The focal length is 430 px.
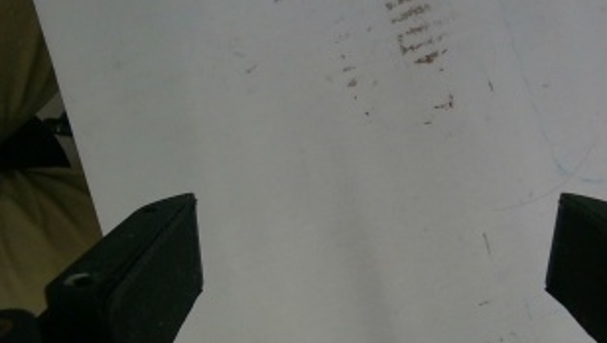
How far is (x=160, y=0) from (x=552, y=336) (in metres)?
0.347

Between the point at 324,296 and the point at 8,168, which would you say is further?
the point at 8,168

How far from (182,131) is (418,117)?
15.8cm

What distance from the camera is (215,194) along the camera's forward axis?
0.935 feet

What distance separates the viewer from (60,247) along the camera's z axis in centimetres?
40.1

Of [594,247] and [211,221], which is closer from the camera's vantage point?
[594,247]

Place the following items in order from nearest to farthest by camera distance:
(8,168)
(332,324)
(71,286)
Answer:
(71,286), (332,324), (8,168)

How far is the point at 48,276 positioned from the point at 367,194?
302 mm

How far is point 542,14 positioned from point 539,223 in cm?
14.7

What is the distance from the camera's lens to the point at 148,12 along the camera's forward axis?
0.976ft

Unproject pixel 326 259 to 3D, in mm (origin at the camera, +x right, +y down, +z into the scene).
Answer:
(15, 58, 279)

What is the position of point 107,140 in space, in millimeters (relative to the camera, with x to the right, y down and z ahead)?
(-127, -20, 290)

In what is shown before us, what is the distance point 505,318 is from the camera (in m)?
0.273

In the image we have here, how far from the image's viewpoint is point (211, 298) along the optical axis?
279mm

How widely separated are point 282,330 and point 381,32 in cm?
20.9

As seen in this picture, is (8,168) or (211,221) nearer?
(211,221)

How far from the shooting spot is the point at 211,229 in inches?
11.14

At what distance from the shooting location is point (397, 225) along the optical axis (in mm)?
280

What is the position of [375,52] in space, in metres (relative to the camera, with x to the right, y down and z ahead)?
(0.050, -0.081, 0.292)

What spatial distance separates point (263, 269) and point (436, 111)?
0.514 ft

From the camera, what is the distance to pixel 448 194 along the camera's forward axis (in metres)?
0.282

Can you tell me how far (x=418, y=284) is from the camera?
276mm

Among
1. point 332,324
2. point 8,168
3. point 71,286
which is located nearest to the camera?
point 71,286
